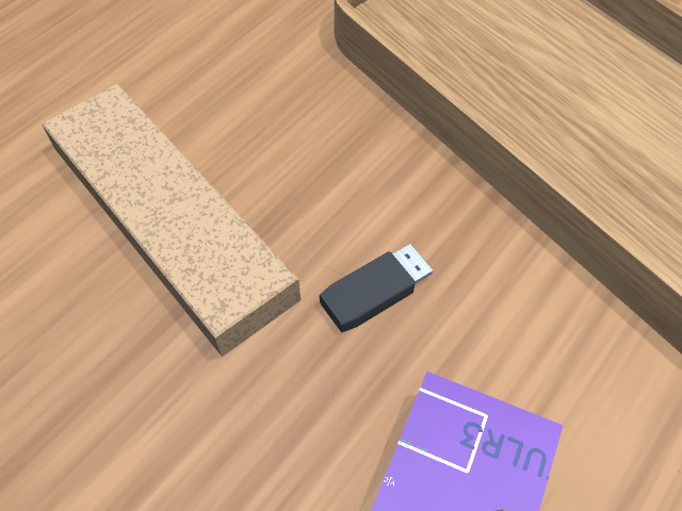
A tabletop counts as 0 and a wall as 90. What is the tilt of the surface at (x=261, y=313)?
90 deg

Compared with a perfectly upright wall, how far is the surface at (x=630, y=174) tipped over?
90 deg

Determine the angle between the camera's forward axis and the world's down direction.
32 deg

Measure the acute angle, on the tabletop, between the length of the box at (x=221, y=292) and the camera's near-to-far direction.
39 deg

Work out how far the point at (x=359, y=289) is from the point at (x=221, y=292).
1.9 inches

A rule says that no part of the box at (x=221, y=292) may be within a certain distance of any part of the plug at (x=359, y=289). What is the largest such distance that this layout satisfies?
0.3 inches

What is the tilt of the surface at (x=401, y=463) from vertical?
90 deg

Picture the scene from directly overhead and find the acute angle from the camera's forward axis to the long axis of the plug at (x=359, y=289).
57 deg

